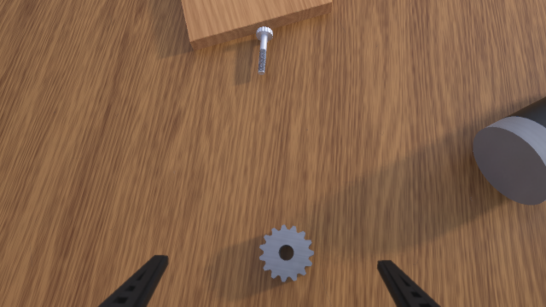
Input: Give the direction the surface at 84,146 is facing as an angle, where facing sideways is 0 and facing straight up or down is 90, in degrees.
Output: 90
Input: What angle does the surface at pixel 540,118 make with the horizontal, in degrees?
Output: 34
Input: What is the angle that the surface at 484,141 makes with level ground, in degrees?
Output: 90
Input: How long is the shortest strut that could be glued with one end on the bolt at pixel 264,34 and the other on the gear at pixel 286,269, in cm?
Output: 12.5
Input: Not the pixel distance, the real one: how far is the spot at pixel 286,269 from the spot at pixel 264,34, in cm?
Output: 18.9
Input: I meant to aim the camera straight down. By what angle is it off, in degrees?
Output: 20
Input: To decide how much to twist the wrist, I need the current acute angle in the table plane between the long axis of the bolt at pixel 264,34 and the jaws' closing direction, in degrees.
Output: 88
